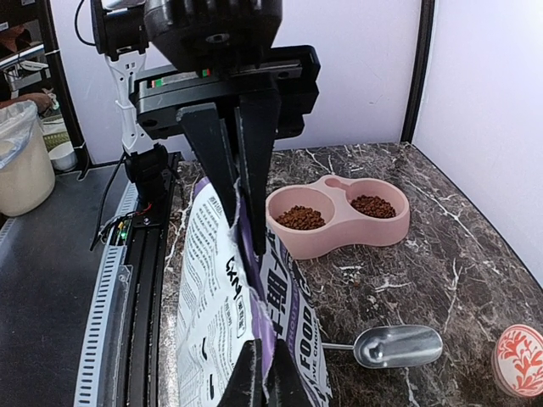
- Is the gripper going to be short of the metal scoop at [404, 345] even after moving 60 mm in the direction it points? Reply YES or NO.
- YES
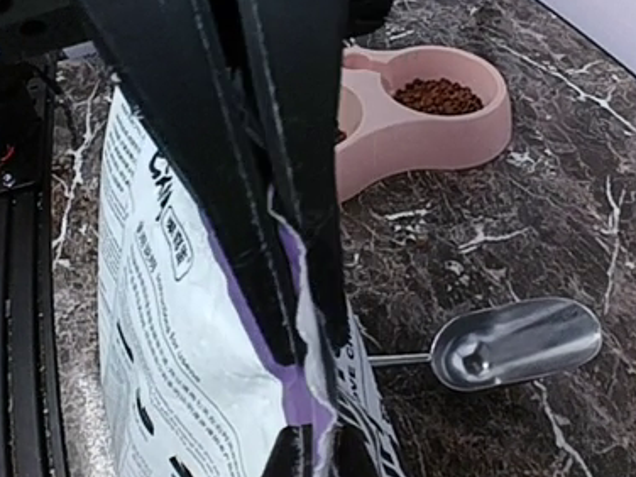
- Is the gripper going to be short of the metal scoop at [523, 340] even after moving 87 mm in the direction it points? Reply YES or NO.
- YES
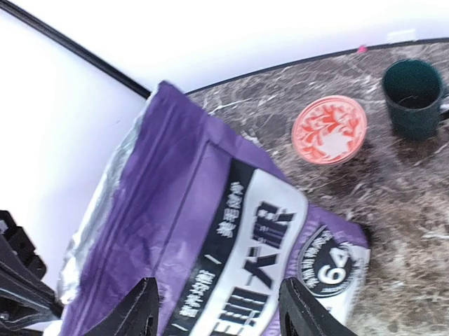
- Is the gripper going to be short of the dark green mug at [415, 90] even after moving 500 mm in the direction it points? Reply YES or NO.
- NO
